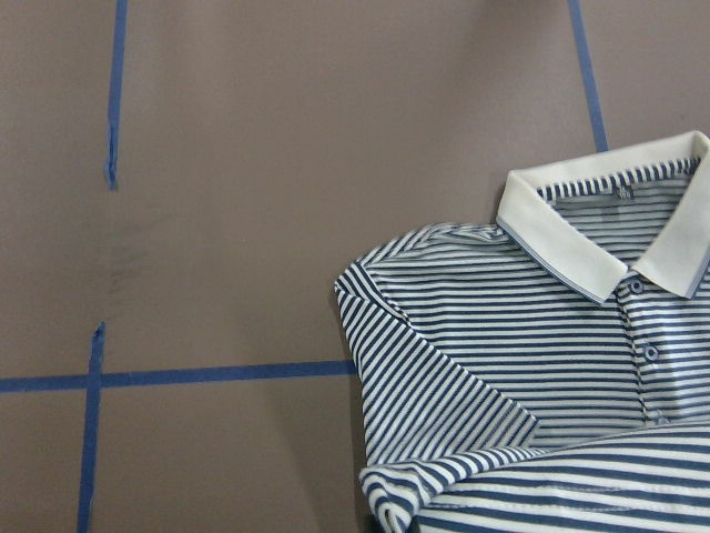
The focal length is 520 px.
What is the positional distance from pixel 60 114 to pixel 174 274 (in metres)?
0.173

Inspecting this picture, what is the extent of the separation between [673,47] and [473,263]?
26.9 centimetres

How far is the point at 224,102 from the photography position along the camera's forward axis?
429mm

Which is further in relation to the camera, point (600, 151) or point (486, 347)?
point (600, 151)

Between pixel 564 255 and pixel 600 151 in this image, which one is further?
pixel 600 151

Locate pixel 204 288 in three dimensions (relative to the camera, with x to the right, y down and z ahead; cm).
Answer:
(-11.4, 1.4, 39.0)

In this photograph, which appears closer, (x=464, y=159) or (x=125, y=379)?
(x=125, y=379)

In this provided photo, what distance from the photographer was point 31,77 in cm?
43.5

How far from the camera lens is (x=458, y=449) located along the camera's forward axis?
359 mm

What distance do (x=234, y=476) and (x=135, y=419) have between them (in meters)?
0.082

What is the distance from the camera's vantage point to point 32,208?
15.97 inches

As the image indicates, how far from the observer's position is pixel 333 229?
1.321 feet

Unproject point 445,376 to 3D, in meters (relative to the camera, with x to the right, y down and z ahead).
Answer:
(0.065, 0.077, 0.371)

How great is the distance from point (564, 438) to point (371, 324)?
0.156 metres

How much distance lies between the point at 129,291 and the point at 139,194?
0.078 metres

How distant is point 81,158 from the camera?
41.6 cm

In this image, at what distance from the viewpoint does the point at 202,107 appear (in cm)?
42.8

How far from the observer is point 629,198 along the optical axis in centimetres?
40.9

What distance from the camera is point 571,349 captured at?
377mm

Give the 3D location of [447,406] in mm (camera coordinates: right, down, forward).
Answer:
(65, 97, 366)

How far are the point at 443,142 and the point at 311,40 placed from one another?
0.146 meters
